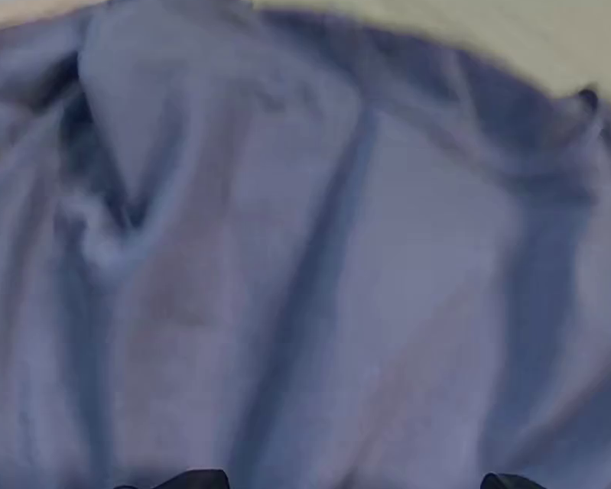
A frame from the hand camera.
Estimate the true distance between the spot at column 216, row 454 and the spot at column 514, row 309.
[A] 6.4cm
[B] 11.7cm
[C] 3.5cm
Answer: B
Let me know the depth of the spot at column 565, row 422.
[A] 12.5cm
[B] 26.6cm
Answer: A
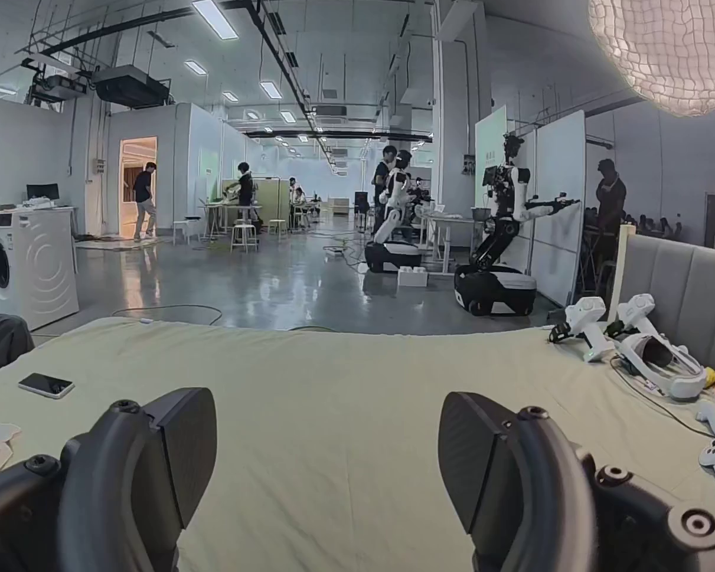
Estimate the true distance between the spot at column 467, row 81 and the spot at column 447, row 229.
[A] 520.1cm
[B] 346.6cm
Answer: B
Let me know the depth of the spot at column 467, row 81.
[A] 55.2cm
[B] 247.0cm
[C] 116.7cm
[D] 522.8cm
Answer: D
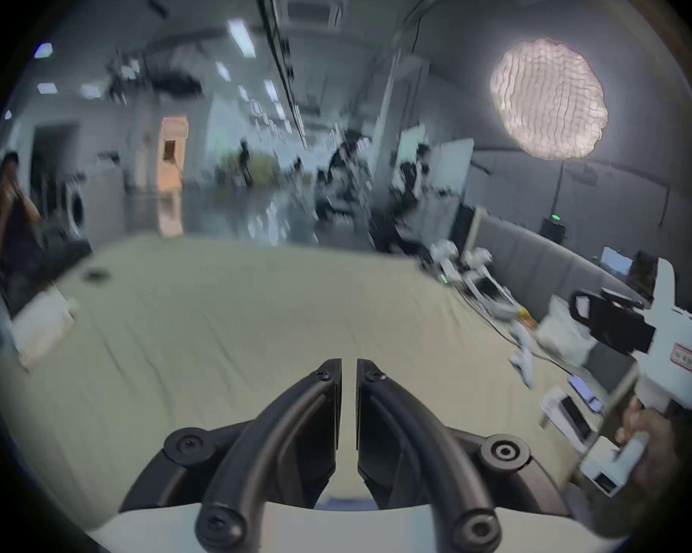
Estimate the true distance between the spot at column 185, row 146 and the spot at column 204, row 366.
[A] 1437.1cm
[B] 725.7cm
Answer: B
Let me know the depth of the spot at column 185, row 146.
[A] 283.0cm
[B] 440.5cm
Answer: B
